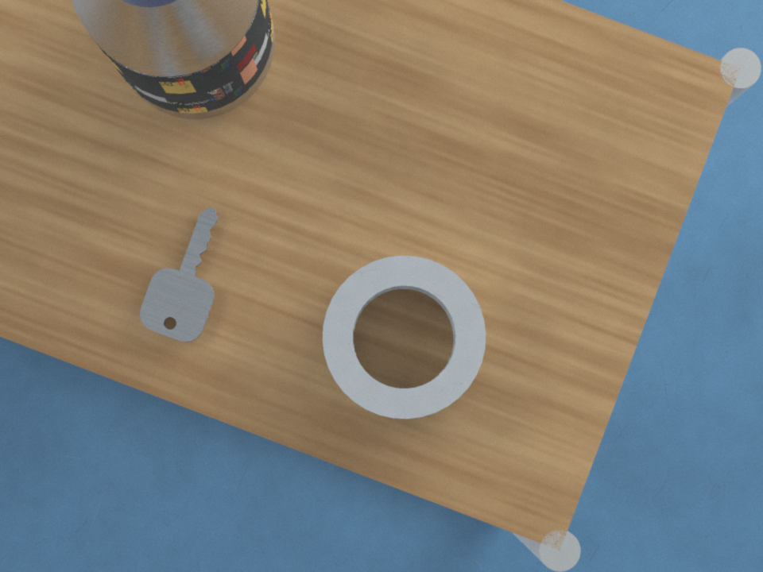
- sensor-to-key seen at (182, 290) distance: 665 millimetres
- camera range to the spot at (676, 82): 672 millimetres
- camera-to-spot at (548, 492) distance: 665 millimetres
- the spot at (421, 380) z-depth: 667 millimetres
